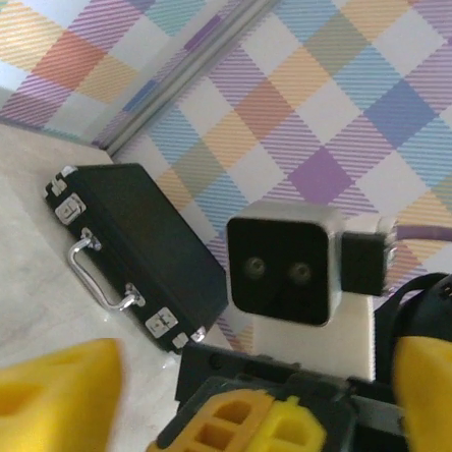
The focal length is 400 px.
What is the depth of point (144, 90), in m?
0.79
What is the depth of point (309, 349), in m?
0.16
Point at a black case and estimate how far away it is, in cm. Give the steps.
Pixel: (112, 205)
Edges: (79, 166), (206, 331)
Size in pixels = √((206 − 79)² + (331 − 166)²) = 208 px
Physical size ≈ 28.6 cm
Depth = focal length × physical size / size in pixels = 400 × 28.6 / 208 = 55.0 cm
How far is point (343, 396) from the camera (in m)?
0.14
